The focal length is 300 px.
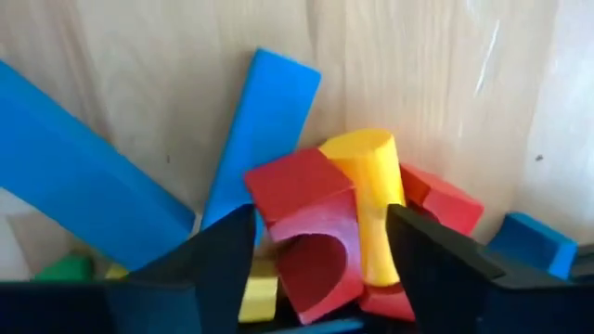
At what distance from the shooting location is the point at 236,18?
0.109 metres

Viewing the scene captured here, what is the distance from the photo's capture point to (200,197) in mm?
129

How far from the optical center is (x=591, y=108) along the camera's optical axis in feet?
0.480

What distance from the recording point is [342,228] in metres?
0.099

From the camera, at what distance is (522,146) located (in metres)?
0.147

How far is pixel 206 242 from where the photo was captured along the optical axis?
0.071 meters

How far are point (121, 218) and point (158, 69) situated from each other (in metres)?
0.057

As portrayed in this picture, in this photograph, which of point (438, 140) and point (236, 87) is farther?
point (438, 140)

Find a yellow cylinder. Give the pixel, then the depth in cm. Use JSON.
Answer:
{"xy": [371, 204], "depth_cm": 10.7}

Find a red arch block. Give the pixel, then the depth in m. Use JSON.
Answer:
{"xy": [311, 250], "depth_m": 0.130}

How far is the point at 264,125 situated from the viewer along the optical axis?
0.110 m

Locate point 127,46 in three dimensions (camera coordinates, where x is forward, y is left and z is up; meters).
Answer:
(0.106, 0.060, 0.043)

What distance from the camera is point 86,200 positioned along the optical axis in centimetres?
10.5

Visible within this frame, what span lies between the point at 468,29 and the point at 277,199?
0.350 ft

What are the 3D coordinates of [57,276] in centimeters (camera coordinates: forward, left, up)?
(11.5, 9.2, -4.3)

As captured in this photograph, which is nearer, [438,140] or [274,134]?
[274,134]

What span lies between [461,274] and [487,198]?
107 mm

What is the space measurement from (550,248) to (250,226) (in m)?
0.147

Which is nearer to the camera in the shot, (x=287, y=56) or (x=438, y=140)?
(x=287, y=56)
